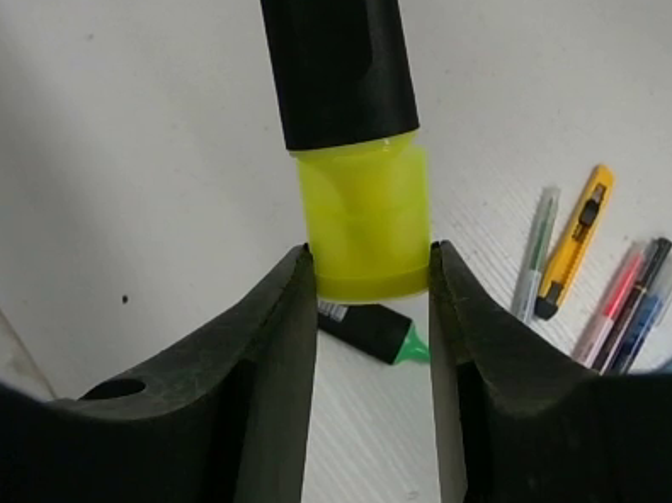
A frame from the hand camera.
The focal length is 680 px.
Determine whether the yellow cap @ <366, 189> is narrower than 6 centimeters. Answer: Yes
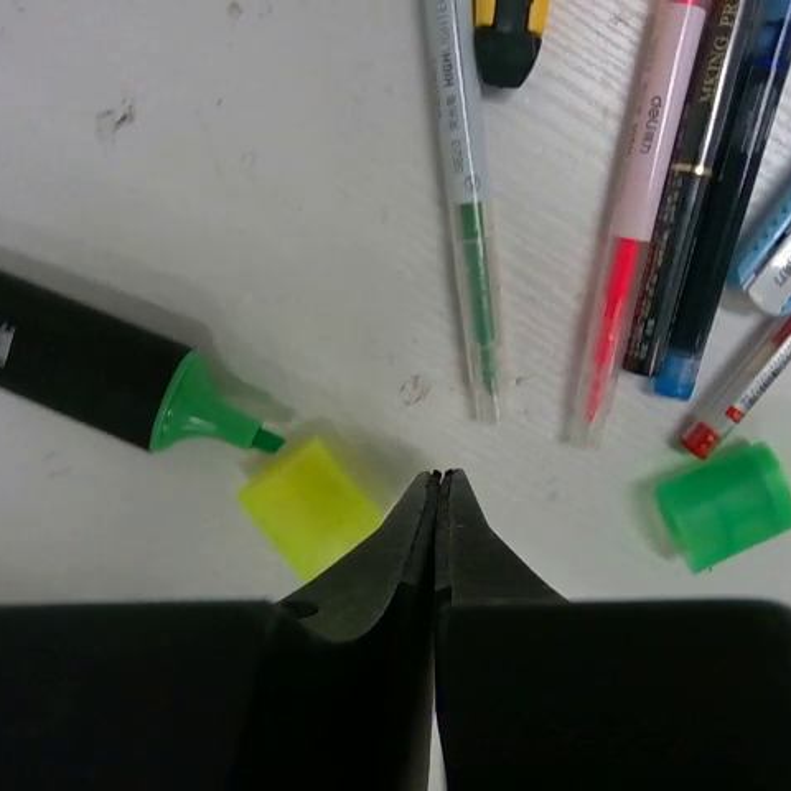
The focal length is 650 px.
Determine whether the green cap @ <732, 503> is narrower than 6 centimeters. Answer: Yes
